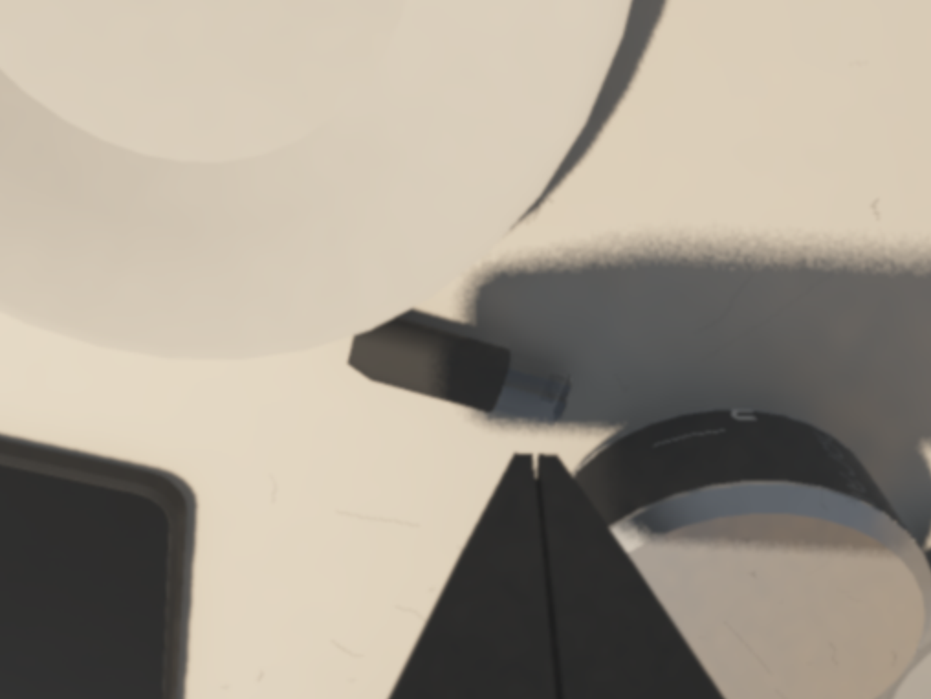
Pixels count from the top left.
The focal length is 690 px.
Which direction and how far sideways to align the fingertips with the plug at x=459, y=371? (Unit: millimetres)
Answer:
Left: 15 millimetres
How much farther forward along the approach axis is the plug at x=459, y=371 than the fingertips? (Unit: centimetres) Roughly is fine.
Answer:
Approx. 3 centimetres
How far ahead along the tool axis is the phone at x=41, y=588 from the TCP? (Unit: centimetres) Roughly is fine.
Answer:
Approx. 4 centimetres
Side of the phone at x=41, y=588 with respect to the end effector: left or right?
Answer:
Left
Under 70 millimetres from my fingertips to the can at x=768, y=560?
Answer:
Yes
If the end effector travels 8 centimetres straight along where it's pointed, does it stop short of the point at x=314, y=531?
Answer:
No
